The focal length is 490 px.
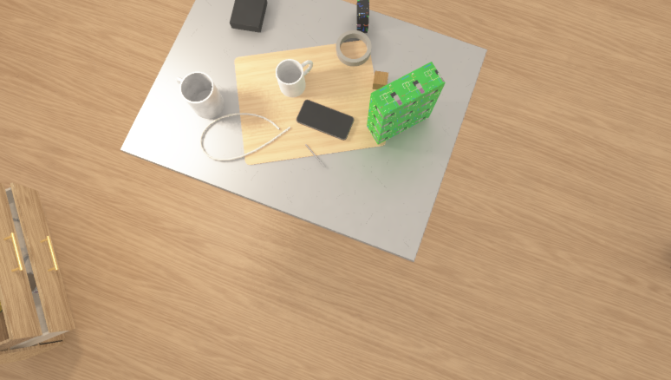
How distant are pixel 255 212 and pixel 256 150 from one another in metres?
0.889

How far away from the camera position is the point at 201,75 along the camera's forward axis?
1.240 m

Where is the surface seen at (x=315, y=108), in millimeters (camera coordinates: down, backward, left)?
(-219, -1303, 54)

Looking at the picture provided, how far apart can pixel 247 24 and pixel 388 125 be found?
503 millimetres

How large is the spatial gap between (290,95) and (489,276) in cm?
124.2

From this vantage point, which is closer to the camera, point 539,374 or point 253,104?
point 253,104

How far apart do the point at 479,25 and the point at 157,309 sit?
1.937m

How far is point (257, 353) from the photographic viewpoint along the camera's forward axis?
2.017 meters

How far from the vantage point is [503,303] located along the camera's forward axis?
6.686 feet

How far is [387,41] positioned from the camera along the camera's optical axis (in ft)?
4.433

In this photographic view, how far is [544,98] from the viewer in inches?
87.53

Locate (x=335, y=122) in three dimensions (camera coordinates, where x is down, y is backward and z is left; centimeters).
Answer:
(-17.9, -129.3, -0.1)

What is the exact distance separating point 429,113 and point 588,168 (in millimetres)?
1255

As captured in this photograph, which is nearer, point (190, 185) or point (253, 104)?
point (253, 104)

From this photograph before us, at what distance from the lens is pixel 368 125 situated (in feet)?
4.158

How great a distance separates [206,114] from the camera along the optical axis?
1.281 m

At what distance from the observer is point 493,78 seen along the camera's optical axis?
7.377ft

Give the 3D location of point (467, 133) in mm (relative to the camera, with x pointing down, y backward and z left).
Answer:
(-258, -2196, -598)

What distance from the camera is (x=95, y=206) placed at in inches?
84.97

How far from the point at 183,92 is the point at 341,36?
44.5 cm
